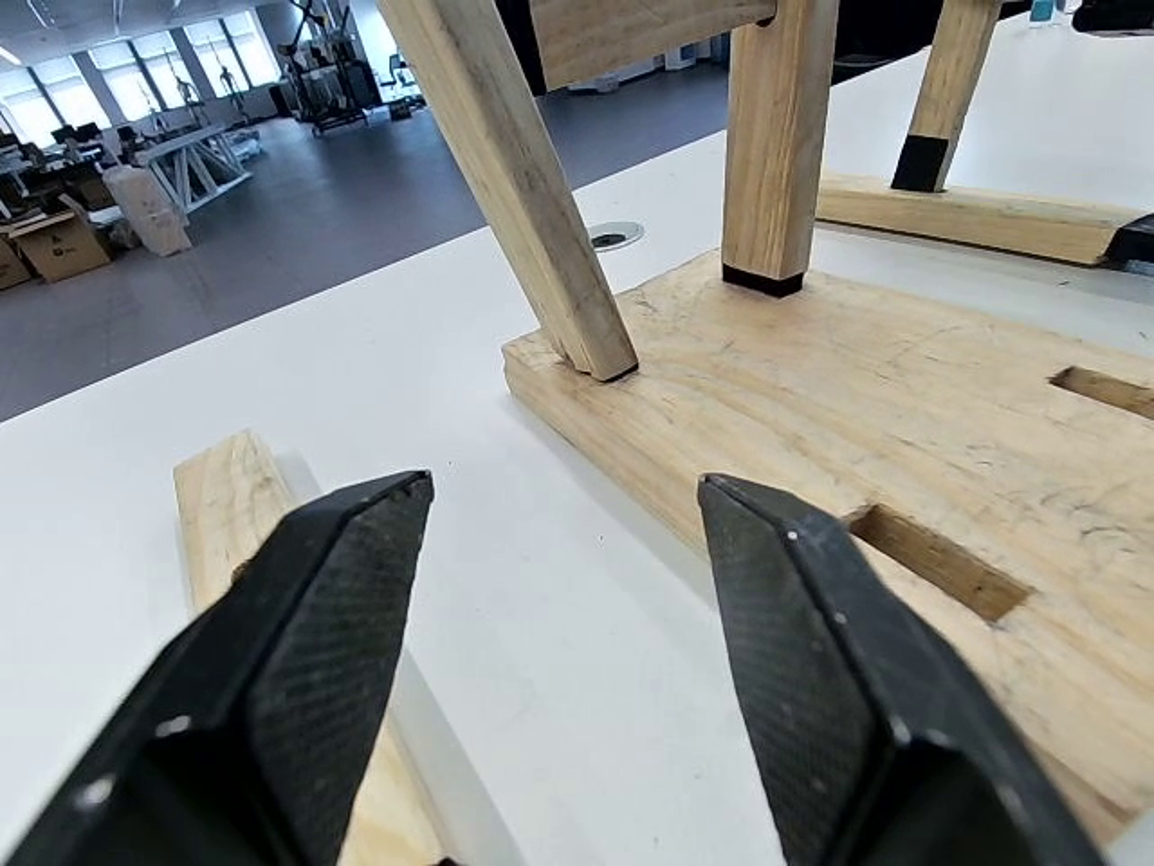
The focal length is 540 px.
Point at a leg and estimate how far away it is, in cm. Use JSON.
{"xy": [783, 62], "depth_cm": 19.5}
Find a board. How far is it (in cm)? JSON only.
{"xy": [992, 486], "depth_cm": 13.8}
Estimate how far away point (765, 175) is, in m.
0.22
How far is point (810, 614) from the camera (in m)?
0.06
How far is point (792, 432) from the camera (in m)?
0.17
